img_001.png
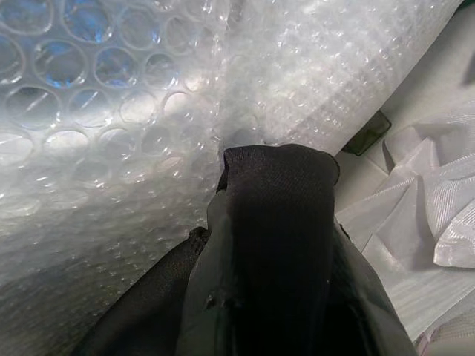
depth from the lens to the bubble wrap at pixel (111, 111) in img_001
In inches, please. 3.1
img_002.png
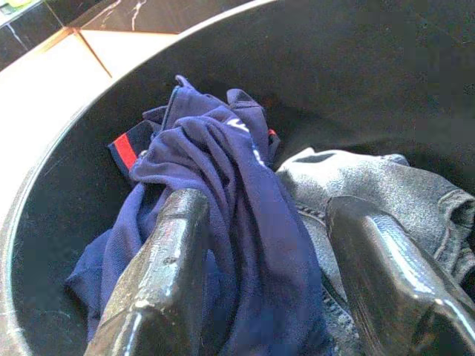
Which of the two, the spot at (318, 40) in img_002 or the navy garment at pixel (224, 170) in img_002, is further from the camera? spot at (318, 40) in img_002
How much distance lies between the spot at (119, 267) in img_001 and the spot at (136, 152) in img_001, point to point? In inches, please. 3.1
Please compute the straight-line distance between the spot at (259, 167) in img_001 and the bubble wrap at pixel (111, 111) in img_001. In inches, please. 1.6
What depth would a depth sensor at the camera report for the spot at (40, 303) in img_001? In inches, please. 5.4
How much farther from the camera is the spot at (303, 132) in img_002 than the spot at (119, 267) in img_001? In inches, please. 5.7
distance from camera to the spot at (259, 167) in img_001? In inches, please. 3.0
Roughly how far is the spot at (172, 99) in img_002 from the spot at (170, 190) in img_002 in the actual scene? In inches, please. 3.0
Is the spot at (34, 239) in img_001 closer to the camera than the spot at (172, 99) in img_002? Yes
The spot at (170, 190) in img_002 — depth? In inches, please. 6.4
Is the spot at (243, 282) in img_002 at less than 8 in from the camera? Yes
